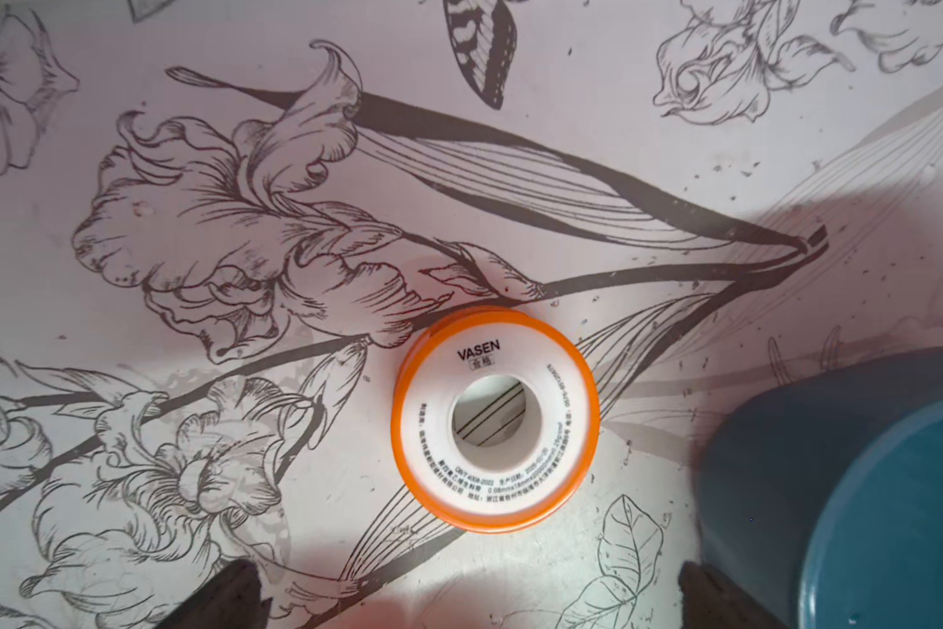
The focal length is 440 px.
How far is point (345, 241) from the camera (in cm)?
15.2
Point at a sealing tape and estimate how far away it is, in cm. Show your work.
Location: (491, 489)
Edge pixels: (480, 531), (510, 310)
Size in pixels = √((510 − 480)² + (531 − 310)²) = 223 px
True size ≈ 7.0 cm
Distance from the camera = focal length × true size / size in pixels = 440 × 7.0 / 223 = 13.8 cm
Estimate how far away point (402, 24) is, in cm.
14.7
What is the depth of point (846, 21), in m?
0.167
